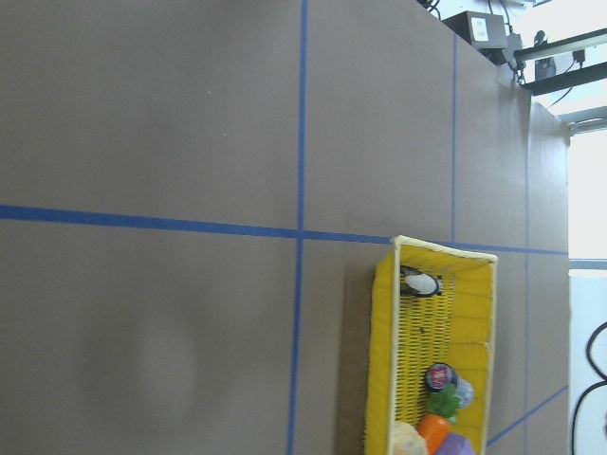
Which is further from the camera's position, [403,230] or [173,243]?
[403,230]

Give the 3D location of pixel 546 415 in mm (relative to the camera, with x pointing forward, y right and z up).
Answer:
(978, 543, -416)

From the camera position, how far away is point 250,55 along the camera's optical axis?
1.574ft

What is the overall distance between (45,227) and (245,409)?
0.928 feet

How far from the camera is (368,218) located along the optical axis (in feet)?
2.07

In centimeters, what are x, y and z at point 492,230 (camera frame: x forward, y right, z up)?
(84.8, 36.4, -0.3)

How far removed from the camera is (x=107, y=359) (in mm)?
361

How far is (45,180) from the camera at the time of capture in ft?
1.06

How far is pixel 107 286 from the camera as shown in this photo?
1.180 ft

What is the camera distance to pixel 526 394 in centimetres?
92.5

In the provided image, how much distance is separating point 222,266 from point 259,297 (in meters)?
0.07

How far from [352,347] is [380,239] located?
0.534 feet

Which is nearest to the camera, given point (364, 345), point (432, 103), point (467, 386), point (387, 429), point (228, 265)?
point (228, 265)

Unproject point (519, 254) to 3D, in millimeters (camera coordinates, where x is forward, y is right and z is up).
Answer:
(912, 447, -52)

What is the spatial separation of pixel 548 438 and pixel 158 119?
1076mm

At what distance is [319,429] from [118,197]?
36.8 cm

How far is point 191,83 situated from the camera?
420mm

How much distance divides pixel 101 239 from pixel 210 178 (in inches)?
4.87

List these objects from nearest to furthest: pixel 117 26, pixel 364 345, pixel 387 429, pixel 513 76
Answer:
pixel 117 26
pixel 387 429
pixel 364 345
pixel 513 76

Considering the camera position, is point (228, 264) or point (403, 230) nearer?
point (228, 264)

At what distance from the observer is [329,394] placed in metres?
0.55

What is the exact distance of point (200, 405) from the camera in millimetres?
434

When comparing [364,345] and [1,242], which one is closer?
[1,242]
